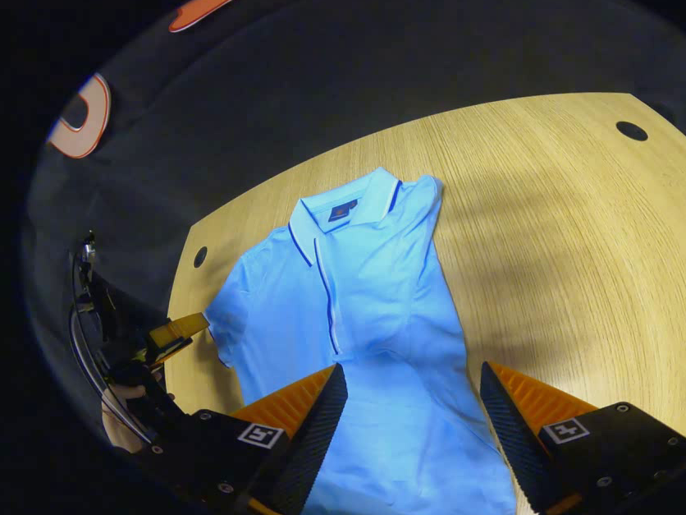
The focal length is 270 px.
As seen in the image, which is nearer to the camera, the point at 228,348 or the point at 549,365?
the point at 549,365

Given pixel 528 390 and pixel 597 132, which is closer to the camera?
pixel 528 390

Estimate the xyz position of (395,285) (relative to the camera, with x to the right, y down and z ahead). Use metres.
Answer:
(0.049, 0.031, 0.247)

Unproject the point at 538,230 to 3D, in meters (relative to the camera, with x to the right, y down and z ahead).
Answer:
(0.185, -0.031, 0.199)

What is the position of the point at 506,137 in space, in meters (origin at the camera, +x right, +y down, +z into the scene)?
(0.210, -0.190, 0.270)

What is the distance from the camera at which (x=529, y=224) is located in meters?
0.207

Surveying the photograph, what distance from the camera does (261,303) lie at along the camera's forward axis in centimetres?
35.1

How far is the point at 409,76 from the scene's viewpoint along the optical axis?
29.3 cm

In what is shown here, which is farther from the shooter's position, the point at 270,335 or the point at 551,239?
the point at 270,335

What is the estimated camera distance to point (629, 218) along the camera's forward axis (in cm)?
14.0

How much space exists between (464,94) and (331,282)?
0.383 metres

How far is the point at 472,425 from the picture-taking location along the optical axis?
0.148 metres

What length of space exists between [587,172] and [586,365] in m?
0.244

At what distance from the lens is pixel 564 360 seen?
138 millimetres

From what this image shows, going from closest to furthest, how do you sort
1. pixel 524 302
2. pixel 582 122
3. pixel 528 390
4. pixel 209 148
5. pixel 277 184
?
1. pixel 528 390
2. pixel 524 302
3. pixel 582 122
4. pixel 209 148
5. pixel 277 184

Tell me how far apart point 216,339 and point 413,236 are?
35.8cm

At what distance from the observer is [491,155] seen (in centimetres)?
26.9

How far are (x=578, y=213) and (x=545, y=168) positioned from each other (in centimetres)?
7.9

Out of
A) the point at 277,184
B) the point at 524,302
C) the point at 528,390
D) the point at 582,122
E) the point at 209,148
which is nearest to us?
the point at 528,390

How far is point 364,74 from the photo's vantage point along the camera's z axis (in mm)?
292

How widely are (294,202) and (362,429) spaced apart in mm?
377

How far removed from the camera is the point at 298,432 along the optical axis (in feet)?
0.262

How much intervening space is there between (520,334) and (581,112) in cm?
39.8
